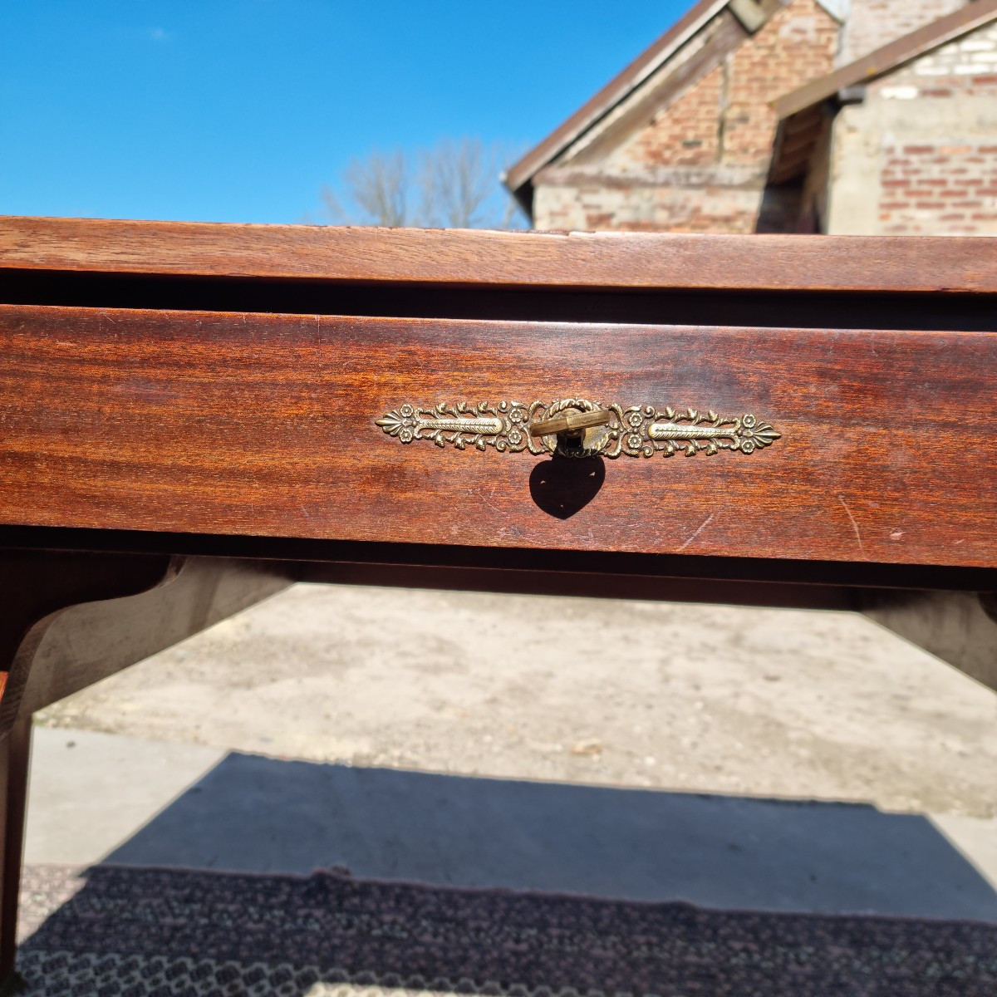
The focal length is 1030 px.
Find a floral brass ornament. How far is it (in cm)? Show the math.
Position in the image: (580, 443)
Edge pixels: (377, 422), (781, 434)
Apparent size = sqrt((781 - 377)^2 + (434 - 422)^2) = 404 px
True size: about 16.0 cm
Depth = focal length * true size / apparent size = 1030 * 16.0 / 404 = 40.8 cm
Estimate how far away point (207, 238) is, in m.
0.41
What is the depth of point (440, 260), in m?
0.41
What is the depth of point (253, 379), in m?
0.41
